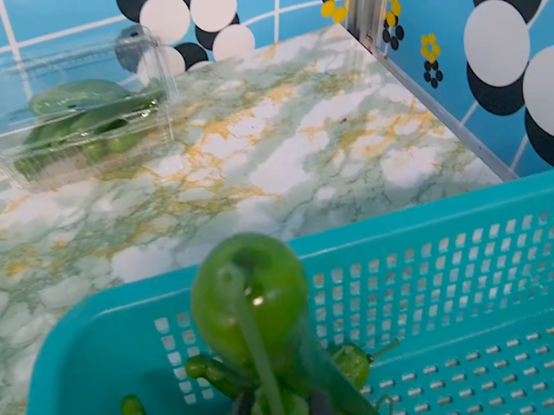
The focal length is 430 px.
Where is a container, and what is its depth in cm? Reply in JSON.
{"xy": [71, 108], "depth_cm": 37.8}
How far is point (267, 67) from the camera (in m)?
0.517
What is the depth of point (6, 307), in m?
0.331
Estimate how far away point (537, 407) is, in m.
0.263
